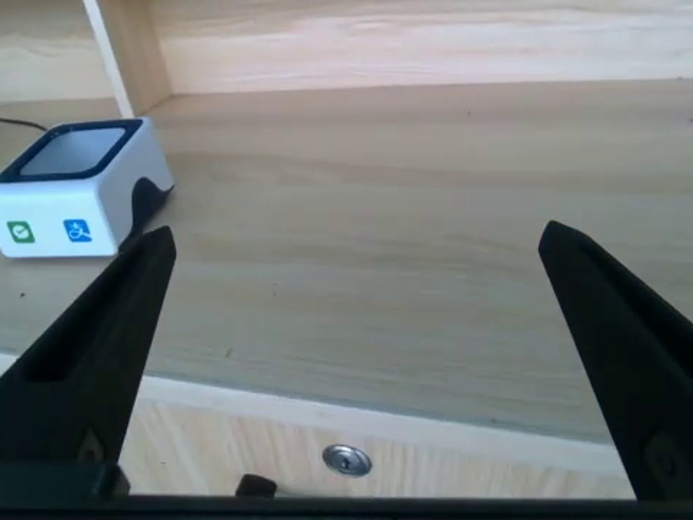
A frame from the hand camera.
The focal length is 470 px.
What's the range from the camera to the scanner near (x=75, y=188)? Report lengths in inches. Tell me briefly.
Answer:
From where the picture was taken, the scanner near (x=75, y=188) is about 12.0 inches away.
Give the depth of the lock near (x=345, y=461) relative to the camera. Report lengths in inches. Tell me briefly.
Answer:
The camera sees the lock near (x=345, y=461) at a depth of 9.3 inches.
Looking at this photo, what's the depth of the surface at (x=656, y=195)? Report lengths in inches. Tell me briefly.
Answer:
The camera is separated from the surface at (x=656, y=195) by 13.8 inches.
Could you estimate how far the surface at (x=488, y=389) is from the camera? Report lengths in inches. Tell me briefly.
Answer:
From the lens, the surface at (x=488, y=389) is about 8.6 inches away.
Please tell me the depth of the surface at (x=581, y=483) as seen from the camera. Report lengths in inches. Tell me briefly.
Answer:
The surface at (x=581, y=483) appears at a camera distance of 8.1 inches.
Would the surface at (x=338, y=218) be more than 7.6 inches from the camera in this shot?
Answer:
Yep
